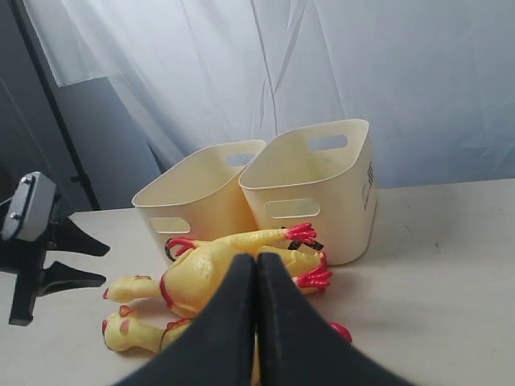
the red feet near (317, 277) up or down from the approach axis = down
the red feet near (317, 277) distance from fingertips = 35cm
